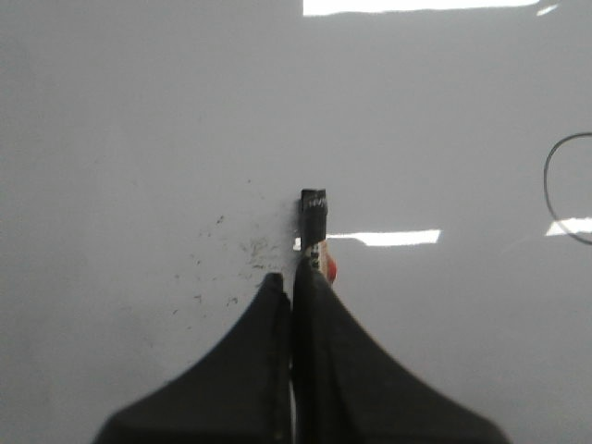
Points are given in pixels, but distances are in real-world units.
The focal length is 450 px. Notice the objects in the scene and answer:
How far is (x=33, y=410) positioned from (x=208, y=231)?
185mm

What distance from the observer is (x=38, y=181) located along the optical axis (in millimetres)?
370

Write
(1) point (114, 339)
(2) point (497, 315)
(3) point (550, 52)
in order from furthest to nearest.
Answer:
(3) point (550, 52), (2) point (497, 315), (1) point (114, 339)

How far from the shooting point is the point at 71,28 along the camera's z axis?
15.35 inches

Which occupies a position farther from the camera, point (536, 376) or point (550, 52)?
point (550, 52)

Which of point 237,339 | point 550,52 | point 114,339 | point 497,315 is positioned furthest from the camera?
point 550,52

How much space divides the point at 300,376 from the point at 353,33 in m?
0.369

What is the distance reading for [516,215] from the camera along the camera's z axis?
39.4 centimetres

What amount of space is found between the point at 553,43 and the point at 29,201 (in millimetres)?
476

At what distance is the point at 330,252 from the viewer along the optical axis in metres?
0.380

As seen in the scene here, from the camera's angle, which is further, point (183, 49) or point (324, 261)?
point (183, 49)

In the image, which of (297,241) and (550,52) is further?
(550,52)

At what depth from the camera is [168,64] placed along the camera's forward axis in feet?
1.288

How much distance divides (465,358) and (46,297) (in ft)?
1.108

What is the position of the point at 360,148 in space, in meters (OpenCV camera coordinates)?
(0.055, -0.046, 0.396)

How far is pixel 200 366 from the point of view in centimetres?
7.1

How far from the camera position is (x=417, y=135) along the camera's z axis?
1.314 ft

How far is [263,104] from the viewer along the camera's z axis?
15.54 inches

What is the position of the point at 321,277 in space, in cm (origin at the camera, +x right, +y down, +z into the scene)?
(0.6, 1.8, 11.1)

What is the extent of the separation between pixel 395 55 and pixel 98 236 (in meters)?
0.298

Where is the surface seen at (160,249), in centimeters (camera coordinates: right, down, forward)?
(-11.1, 3.9, 37.0)

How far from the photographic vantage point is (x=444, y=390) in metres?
0.368

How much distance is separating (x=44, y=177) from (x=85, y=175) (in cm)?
3.1
